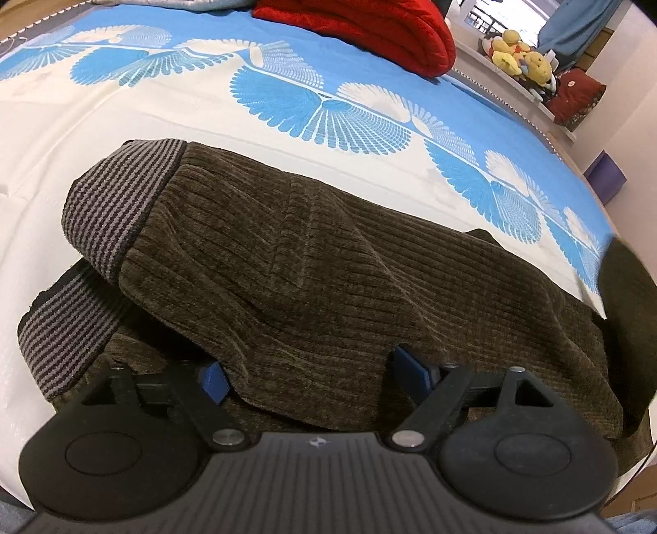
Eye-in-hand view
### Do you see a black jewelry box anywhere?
nope

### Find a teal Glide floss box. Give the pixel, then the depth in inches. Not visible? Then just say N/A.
N/A

### depth check: the spot at [535, 79] vs the red quilted blanket at [369, 29], which is farther
Not visible? Then just say N/A.
the spot at [535, 79]

### Find the bed. Give the pixel, then the depth in inches. Not visible? Then just say N/A.
[102, 110], 9 in

### How far is the spot at [366, 55] located from the spot at [340, 118]? Round it.
17 in

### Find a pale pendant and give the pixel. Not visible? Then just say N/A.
N/A

### Say the depth of the spot at [311, 189]. Round it.
8 in

